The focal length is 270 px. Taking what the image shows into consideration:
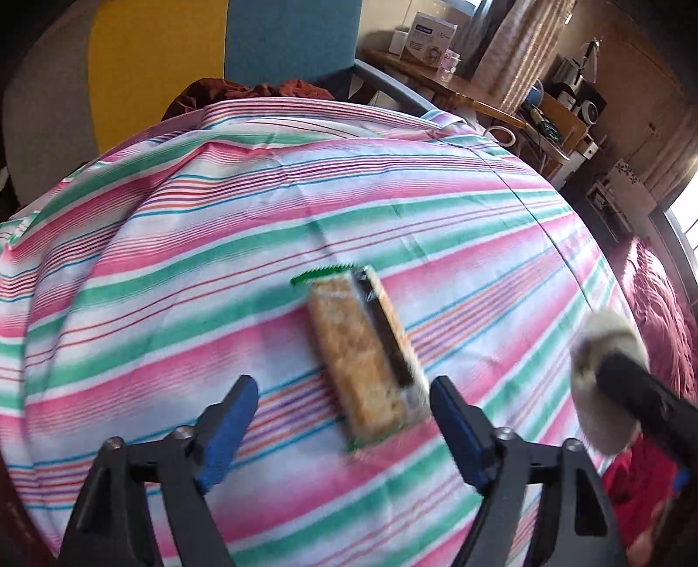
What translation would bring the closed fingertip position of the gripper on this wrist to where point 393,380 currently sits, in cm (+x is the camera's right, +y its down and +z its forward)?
(2.7, 0.5, 0.6)

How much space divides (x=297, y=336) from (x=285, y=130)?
0.21m

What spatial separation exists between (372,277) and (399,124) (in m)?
0.33

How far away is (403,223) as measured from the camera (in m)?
0.22

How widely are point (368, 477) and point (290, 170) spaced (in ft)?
0.80

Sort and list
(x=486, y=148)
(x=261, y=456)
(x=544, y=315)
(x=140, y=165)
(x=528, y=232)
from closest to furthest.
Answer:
(x=261, y=456), (x=140, y=165), (x=544, y=315), (x=528, y=232), (x=486, y=148)

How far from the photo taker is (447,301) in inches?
7.61

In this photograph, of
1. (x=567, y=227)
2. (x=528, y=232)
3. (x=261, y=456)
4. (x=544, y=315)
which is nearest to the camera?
(x=261, y=456)

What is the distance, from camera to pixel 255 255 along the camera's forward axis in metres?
0.17

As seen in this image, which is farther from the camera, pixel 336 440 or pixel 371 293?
pixel 371 293

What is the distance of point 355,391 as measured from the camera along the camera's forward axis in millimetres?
132

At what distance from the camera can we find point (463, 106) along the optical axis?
0.56m

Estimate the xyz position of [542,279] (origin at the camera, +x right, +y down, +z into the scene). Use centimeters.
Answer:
(22.6, -2.9, 24.2)

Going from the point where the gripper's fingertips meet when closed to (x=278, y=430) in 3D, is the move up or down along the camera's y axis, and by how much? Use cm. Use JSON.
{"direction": "down", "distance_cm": 3.1}

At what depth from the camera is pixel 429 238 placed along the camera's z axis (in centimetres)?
22.0

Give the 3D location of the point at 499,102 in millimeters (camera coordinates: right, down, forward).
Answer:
(758, -982, 853)

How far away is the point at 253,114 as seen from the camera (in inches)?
8.44

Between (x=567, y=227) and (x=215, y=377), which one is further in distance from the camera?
(x=567, y=227)

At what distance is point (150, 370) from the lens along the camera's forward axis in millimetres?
121

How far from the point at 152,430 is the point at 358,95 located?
4.026 ft

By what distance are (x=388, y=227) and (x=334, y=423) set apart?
0.512 feet

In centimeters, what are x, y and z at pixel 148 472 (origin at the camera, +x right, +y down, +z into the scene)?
(-6.2, 5.4, 5.7)

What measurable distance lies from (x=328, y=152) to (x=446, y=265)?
16.4 centimetres

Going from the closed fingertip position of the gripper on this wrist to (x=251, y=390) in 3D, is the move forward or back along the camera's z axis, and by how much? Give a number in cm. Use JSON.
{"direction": "back", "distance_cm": 2.3}

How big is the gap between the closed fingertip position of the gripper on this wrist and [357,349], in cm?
1.7

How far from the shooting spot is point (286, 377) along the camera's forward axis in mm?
142

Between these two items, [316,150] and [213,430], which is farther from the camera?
[316,150]
